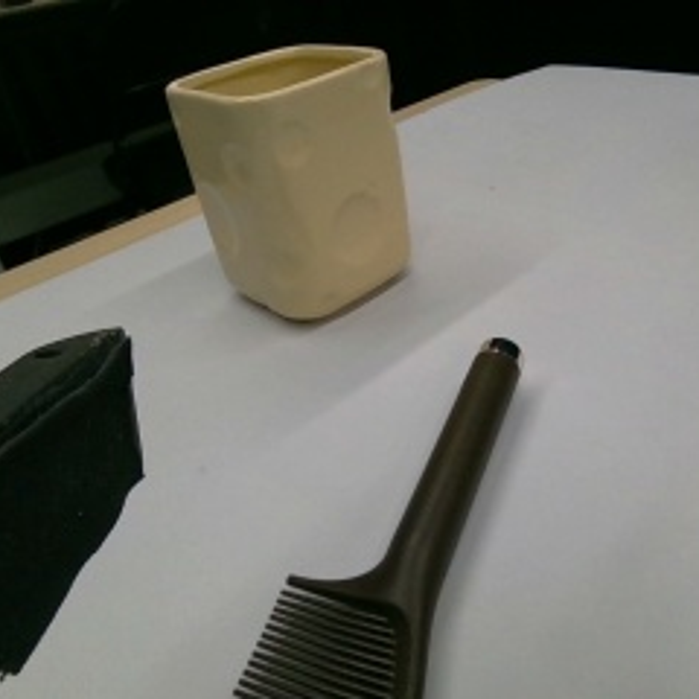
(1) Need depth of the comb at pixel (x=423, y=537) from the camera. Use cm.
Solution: approximately 18.5 cm
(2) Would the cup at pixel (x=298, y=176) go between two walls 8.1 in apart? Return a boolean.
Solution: true
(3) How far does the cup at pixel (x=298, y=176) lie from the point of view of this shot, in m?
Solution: approximately 0.263 m
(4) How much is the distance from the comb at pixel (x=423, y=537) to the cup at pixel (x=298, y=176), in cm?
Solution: approximately 15.7 cm
